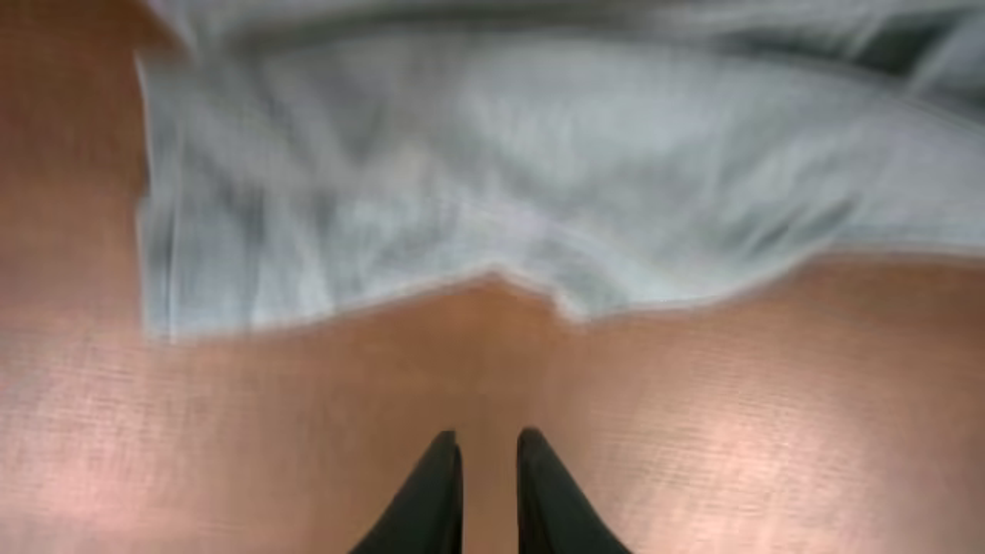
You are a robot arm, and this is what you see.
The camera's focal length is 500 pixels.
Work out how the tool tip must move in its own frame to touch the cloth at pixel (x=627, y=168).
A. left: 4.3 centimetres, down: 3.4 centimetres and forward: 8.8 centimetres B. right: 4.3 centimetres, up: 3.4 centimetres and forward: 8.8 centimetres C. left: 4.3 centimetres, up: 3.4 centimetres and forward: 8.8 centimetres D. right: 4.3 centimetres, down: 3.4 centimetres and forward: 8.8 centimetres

B

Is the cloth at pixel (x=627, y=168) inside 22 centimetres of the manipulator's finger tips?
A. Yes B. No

A

